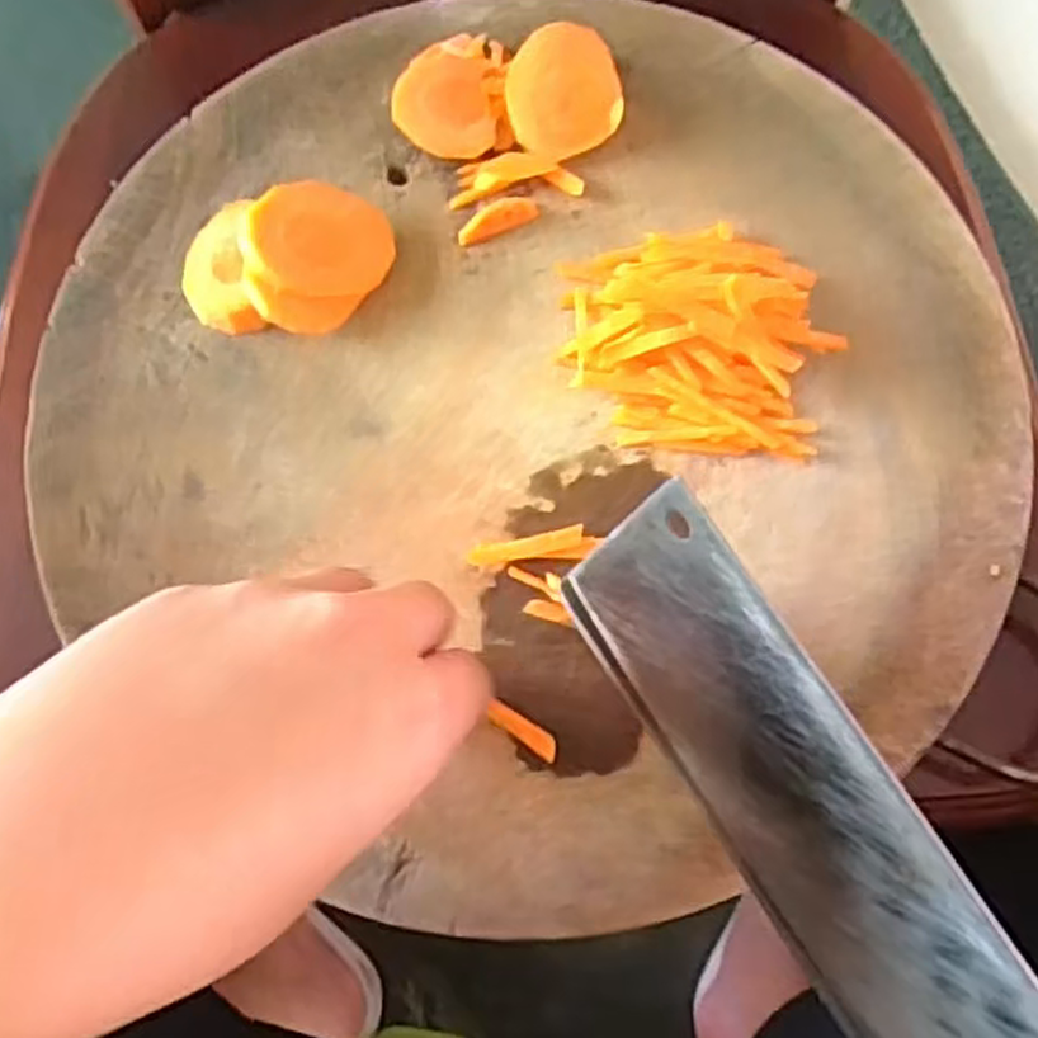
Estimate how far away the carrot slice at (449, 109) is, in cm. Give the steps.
Edge pixels: (443, 47), (443, 160)
Actual span ≈ 4.2 cm
Span in the image = 160 - 47 = 113 px
Focal length ≈ 990 px
Depth = focal length * actual span / span in the image = 990 * 4.2 / 113 = 36.8 cm
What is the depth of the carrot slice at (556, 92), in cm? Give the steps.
Edge pixels: (561, 22), (561, 161)
Actual span ≈ 5.1 cm
Span in the image = 161 - 22 = 139 px
Depth = focal length * actual span / span in the image = 990 * 5.1 / 139 = 36.3 cm
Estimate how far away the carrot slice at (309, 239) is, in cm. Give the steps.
Edge pixels: (241, 238), (394, 238)
Actual span ≈ 5.4 cm
Span in the image = 394 - 241 = 153 px
Depth = focal length * actual span / span in the image = 990 * 5.4 / 153 = 34.9 cm
